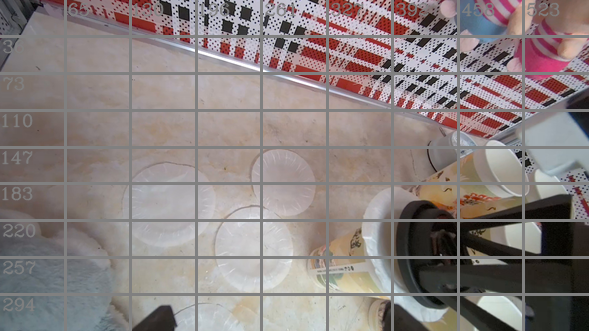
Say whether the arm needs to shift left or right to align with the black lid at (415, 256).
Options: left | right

right

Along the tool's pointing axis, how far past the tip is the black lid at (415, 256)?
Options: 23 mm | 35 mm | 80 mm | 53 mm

80 mm

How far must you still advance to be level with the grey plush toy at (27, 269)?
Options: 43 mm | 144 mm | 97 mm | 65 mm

65 mm

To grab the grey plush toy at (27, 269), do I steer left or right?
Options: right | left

left

